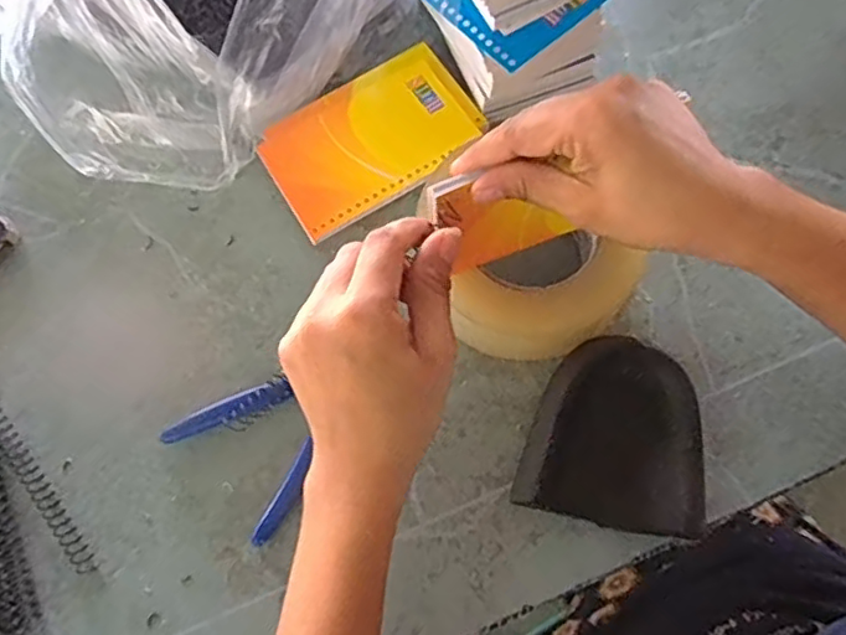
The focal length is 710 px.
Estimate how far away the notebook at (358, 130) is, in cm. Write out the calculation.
Edges: (281, 194), (463, 89)
Physical span ~ 13.7 cm
Span in pixels = sqrt((463 - 281)**2 + (194 - 89)**2) = 210 px
Distance = focal length * physical span / span in pixels = 710 * 13.7 / 210 = 46.3 cm
